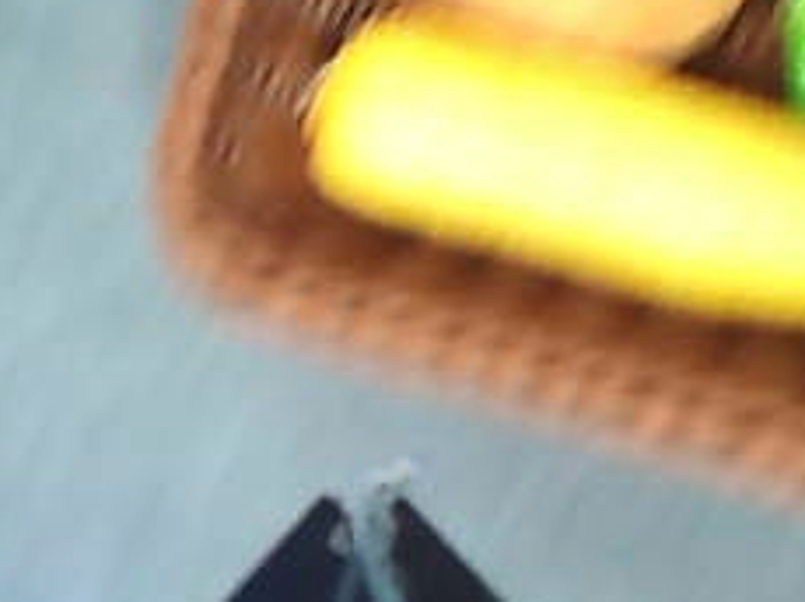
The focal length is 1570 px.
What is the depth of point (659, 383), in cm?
30.6
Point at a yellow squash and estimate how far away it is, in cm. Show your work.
Pixel: (659, 187)
Edges: (593, 282), (657, 67)
Size in pixels = √((657 - 593)² + (282 - 67)²) = 224 px
Actual size ≈ 4.8 cm
Distance from the camera = focal length × actual size / size in pixels = 1570 × 4.8 / 224 = 33.6 cm
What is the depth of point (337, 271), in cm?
33.0
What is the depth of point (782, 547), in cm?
35.9
